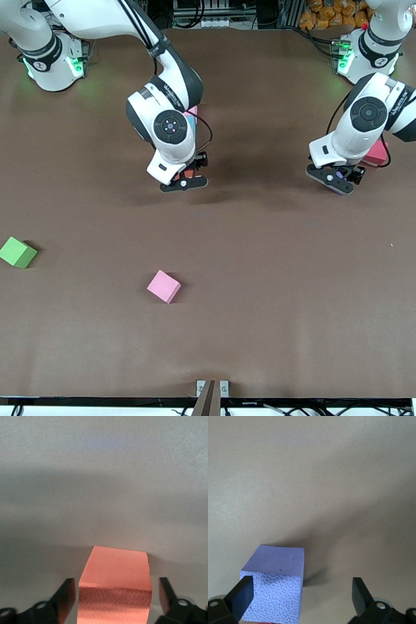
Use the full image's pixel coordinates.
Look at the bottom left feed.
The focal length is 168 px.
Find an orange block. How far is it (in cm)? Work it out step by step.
Pixel: (115, 583)
Endpoints: (78, 584), (151, 588)
Size in pixels = √((151 − 78)² + (588 − 584)²) = 73 px
Actual size ≈ 5.6 cm
Distance = focal length × actual size / size in pixels = 168 × 5.6 / 73 = 12.9 cm
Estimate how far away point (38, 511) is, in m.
0.176
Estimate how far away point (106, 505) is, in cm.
17.3
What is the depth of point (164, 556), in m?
0.190
